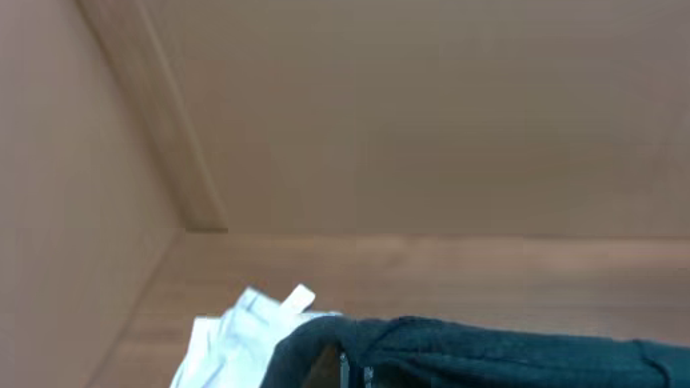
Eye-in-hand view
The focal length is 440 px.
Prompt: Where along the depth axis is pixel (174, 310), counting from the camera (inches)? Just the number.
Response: 32.1

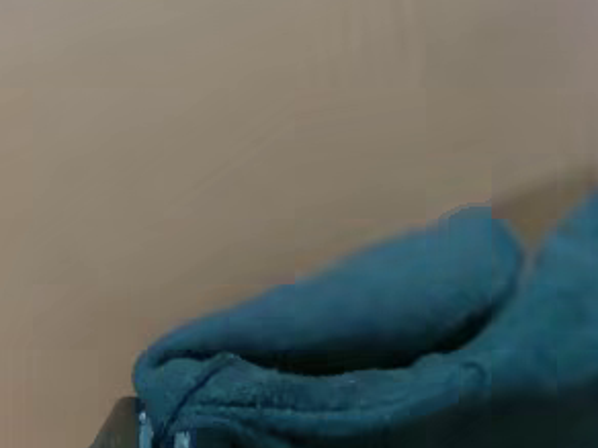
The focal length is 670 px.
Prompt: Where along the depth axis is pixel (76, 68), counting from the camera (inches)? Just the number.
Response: 15.3

